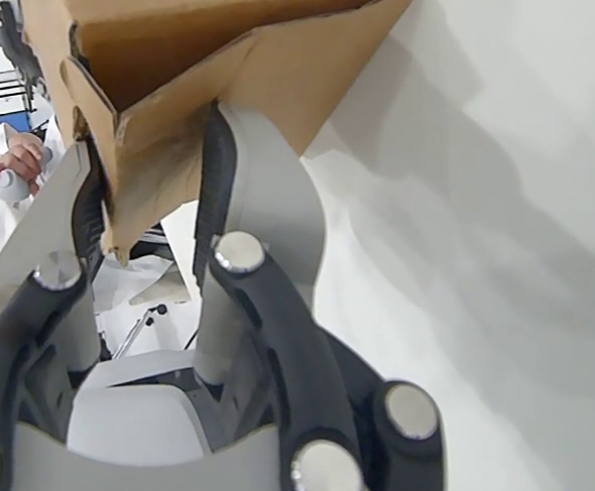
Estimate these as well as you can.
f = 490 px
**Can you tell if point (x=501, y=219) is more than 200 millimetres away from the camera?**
No.

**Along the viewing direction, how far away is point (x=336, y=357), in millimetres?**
90 millimetres.

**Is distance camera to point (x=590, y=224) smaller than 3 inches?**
No.

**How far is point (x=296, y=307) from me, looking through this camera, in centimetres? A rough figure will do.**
8 centimetres.

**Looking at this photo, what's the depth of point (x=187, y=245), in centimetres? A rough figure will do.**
35 centimetres.

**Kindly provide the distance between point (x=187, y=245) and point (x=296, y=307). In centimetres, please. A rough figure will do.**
27 centimetres.

